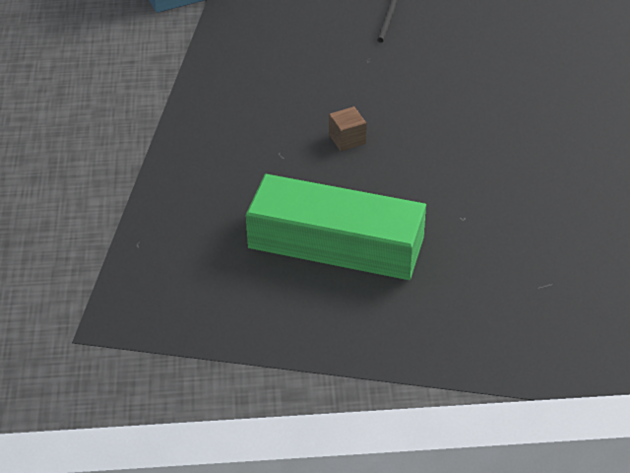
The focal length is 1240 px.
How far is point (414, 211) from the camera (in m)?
0.815
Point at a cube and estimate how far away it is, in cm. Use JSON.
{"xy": [347, 128], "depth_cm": 89.6}
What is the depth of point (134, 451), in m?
0.478
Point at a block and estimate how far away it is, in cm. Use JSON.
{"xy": [336, 226], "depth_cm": 80.6}
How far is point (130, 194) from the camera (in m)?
0.879
